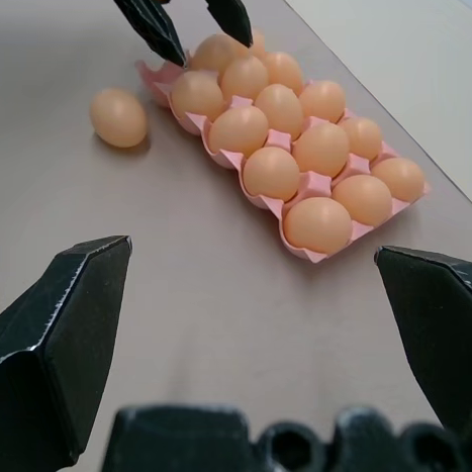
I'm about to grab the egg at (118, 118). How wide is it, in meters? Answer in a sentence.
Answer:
The egg at (118, 118) is roughly 0.038 m across.
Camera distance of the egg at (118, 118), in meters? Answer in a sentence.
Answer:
The photo places the egg at (118, 118) at a depth of 0.284 m.
